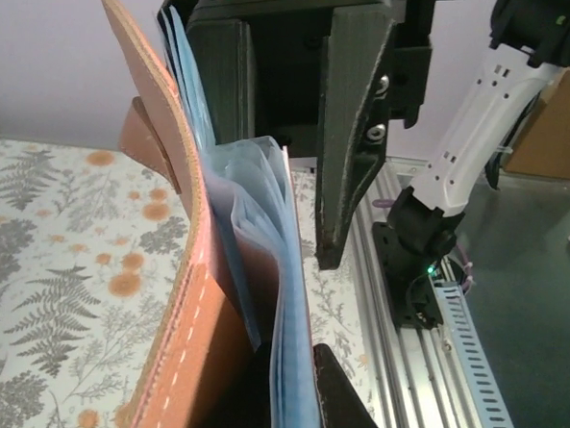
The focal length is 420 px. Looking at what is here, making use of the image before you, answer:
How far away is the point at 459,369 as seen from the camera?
52.2cm

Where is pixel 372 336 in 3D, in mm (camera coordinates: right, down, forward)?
(116, 161, 547)

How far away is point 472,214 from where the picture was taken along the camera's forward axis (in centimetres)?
76.4

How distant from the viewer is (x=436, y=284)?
24.62 inches

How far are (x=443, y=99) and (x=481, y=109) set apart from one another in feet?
1.210

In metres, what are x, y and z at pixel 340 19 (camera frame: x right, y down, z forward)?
(0.017, -0.061, 0.130)

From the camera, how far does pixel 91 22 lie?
2.239 ft

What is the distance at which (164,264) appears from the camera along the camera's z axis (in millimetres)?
586

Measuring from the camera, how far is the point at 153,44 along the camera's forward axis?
0.707 metres

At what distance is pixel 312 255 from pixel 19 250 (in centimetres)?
41.2

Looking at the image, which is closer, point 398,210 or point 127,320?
point 127,320

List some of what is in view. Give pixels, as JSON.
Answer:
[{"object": "tan card holder", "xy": [192, 319]}]

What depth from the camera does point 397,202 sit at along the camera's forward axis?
0.558 metres

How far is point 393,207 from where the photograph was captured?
22.25 inches

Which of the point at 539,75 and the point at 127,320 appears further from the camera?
the point at 127,320

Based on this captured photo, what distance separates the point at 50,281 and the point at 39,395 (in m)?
0.155

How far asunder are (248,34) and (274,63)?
1.8 centimetres

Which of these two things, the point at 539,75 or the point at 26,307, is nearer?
the point at 539,75
